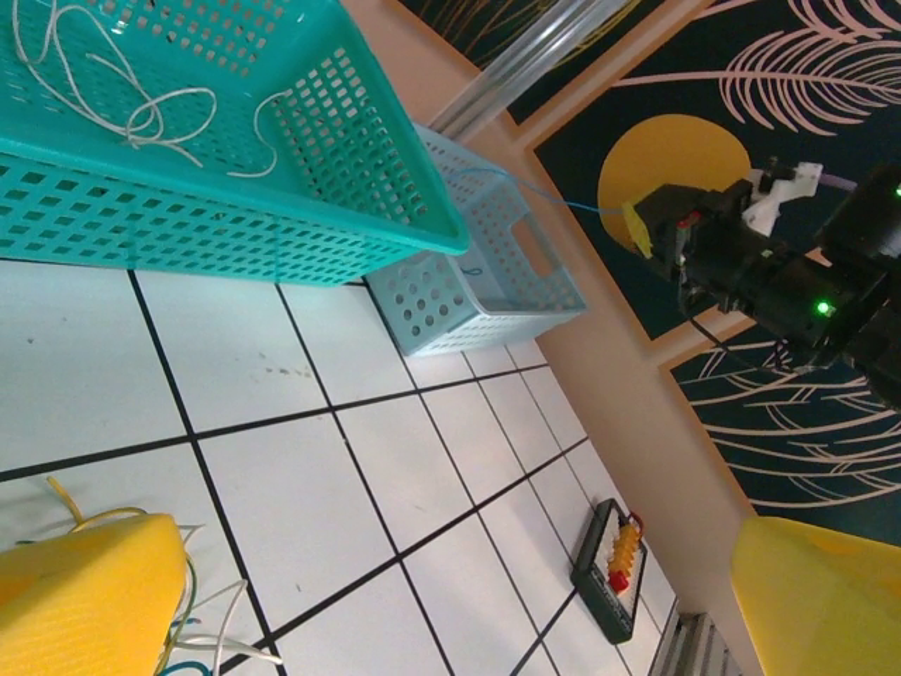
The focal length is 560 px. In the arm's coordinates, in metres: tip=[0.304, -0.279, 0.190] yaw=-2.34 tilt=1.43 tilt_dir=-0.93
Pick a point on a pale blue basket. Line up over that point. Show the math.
Pale blue basket: at (439, 309)
Going straight down, the gripper lands: below the image
Error right in the image ≈ 0.114 m
Error up in the image ≈ 0.294 m
Image right, in the arm's axes = (cos(yaw), sin(yaw)) = (cos(-2.34), sin(-2.34)) = (-0.696, -0.718)
Image up, in the arm's axes = (-sin(yaw), cos(yaw)) = (0.718, -0.696)
Move = error right × image right + error up × image up = 0.114 × (-0.696, -0.718) + 0.294 × (0.718, -0.696) = (0.132, -0.286) m
Goal = tip + move = (0.304, -0.279) + (0.132, -0.286) = (0.436, -0.565) m
Length of the move = √(0.132² + (-0.286)²) = 0.315 m
Lined up to begin with (within 0.02 m)? 0.315 ≥ 0.02, so no
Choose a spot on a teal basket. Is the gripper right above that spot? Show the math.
Teal basket: at (155, 214)
Going straight down, the gripper lands: below the image
Error right in the image ≈ -0.070 m
Error up in the image ≈ 0.167 m
Image right, in the arm's axes = (cos(yaw), sin(yaw)) = (cos(-2.34), sin(-2.34)) = (-0.696, -0.718)
Image up, in the arm's axes = (-sin(yaw), cos(yaw)) = (0.718, -0.696)
Move = error right × image right + error up × image up = -0.070 × (-0.696, -0.718) + 0.167 × (0.718, -0.696) = (0.169, -0.066) m
Goal = tip + move = (0.304, -0.279) + (0.169, -0.066) = (0.473, -0.345) m
Length of the move = √(0.169² + (-0.066)²) = 0.181 m
Lined up (within 0.02 m)? 0.181 ≥ 0.02, so no
